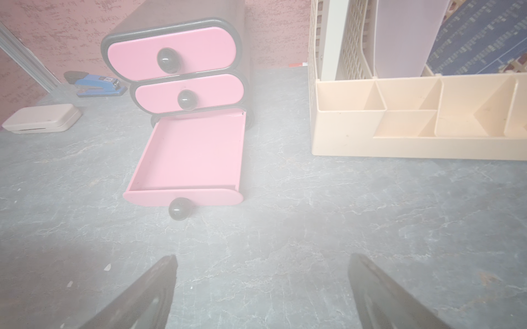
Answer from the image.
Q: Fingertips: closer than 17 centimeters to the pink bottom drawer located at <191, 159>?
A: No
